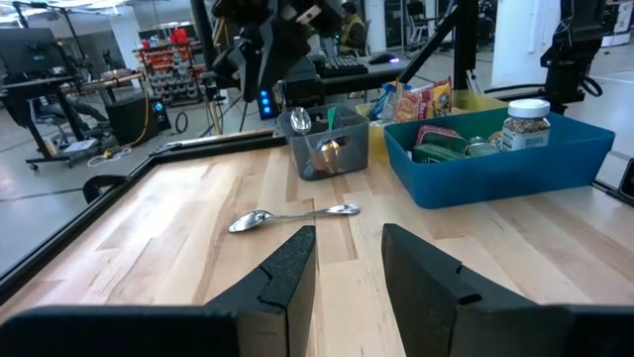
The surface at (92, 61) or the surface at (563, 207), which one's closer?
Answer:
The surface at (563, 207).
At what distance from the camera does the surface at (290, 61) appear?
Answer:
36.6 centimeters.
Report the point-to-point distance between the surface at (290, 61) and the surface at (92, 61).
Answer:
514.1 centimeters.
